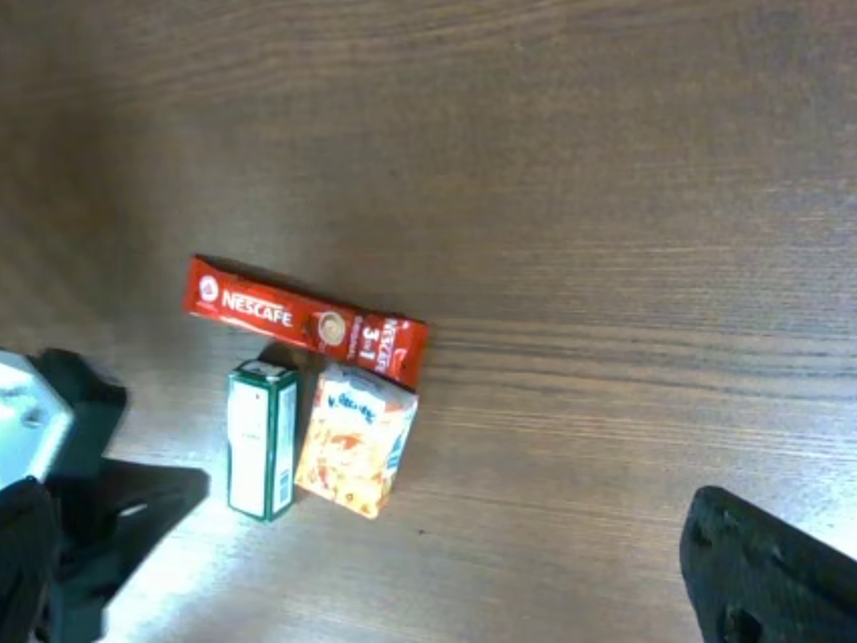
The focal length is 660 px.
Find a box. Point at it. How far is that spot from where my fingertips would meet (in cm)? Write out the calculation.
Where the fingertips would meet: pixel (365, 518), depth: about 9.5 cm
Box: pixel (263, 381), depth: about 36.9 cm
Ahead = object depth - fingertip depth = 36.9 - 9.5 = 27.4 cm
Right of the fingertips: about -5.8 cm
Down from the fingertips: about 2.4 cm
Straight-line distance = sqrt(ahead^2 + right^2 + down^2) = sqrt(27.4^2 + (-5.8)^2 + 2.4^2) = 28.1 cm
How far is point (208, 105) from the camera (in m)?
0.38
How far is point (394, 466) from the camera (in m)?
0.36
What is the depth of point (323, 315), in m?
0.37
